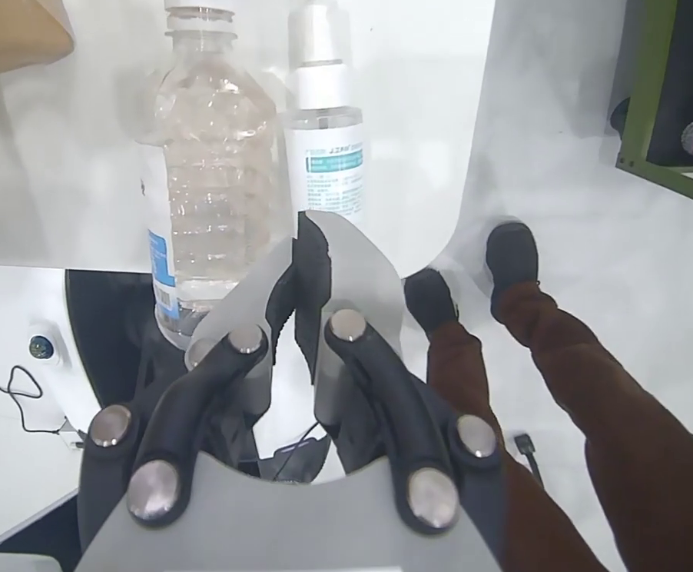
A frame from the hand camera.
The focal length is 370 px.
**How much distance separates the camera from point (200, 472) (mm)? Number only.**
63

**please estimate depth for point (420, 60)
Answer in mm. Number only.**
175

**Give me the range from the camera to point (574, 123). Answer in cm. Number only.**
75.7

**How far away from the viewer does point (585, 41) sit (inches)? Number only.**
26.6

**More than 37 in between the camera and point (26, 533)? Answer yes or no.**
No

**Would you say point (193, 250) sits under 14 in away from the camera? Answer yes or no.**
Yes

